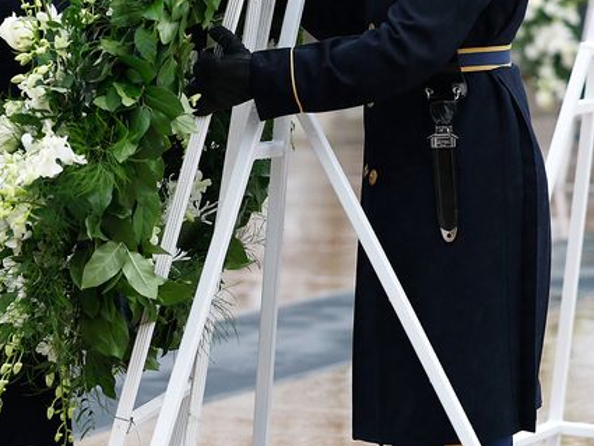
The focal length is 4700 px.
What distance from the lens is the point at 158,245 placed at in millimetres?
9169

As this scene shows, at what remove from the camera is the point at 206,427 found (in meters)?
15.5

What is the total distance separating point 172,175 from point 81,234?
64cm

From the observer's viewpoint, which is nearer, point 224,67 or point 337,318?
point 224,67

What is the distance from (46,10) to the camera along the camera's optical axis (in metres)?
8.94

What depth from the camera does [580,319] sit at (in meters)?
20.7

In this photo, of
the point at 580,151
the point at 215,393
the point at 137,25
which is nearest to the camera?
the point at 137,25

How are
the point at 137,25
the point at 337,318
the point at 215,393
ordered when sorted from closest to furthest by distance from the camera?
the point at 137,25
the point at 215,393
the point at 337,318

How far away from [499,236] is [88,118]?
1.16m

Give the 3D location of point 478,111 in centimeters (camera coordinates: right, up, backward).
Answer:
(37, 23, -963)

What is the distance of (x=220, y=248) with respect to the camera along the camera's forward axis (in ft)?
30.6

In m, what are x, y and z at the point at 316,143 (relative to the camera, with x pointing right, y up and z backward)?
(0.04, 0.17, -9.89)

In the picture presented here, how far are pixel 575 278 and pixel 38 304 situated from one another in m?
4.35

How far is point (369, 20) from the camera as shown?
32.3 feet

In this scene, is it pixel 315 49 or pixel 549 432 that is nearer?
pixel 315 49

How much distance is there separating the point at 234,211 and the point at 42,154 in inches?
27.5

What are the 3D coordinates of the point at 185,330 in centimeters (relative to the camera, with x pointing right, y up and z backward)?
(-22, -21, -935)

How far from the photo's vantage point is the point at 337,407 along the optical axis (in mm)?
16405

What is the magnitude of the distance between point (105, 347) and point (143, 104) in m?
0.51

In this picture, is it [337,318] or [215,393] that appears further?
[337,318]

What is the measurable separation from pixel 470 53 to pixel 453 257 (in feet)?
1.38

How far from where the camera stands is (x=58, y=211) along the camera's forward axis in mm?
8812

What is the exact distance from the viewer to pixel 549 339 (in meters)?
19.4
